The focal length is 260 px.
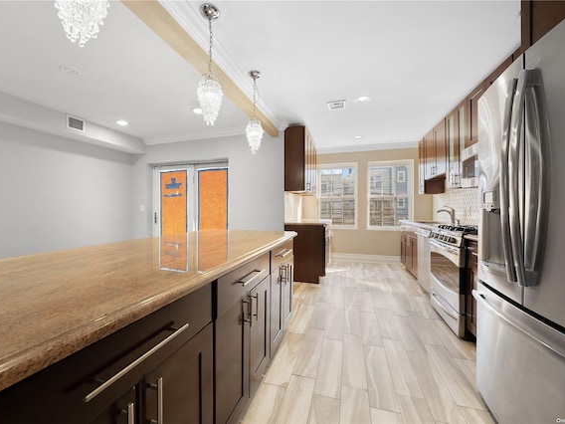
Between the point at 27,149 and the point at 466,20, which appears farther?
the point at 27,149

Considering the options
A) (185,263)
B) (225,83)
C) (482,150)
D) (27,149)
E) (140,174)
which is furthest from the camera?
(140,174)

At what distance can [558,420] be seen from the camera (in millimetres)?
978

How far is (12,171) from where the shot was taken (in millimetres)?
3159

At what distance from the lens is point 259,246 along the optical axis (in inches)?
60.5

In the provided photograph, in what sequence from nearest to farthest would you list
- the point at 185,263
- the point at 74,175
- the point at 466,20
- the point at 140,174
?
1. the point at 185,263
2. the point at 466,20
3. the point at 74,175
4. the point at 140,174

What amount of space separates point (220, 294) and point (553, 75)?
1.58m

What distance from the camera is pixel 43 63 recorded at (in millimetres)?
2313

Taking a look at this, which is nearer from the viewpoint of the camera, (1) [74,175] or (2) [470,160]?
(2) [470,160]

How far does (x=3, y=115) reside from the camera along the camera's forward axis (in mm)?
2872

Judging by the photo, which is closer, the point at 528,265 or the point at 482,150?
the point at 528,265

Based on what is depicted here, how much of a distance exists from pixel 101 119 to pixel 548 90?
472 centimetres

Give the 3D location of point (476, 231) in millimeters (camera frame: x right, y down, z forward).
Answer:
(1730, 174, 2353)

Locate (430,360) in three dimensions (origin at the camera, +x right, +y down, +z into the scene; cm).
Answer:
(113, 114, 200)

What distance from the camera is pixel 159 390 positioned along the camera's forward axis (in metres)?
0.71

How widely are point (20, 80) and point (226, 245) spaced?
305 centimetres

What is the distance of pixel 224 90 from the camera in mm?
2604

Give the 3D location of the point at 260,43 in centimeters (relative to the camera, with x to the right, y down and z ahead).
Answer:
(-19, -140, 212)

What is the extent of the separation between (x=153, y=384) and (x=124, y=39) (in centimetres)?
247

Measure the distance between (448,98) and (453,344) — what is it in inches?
110

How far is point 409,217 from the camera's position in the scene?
5.56 m

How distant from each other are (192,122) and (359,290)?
3.60m

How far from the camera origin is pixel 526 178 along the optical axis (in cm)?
112
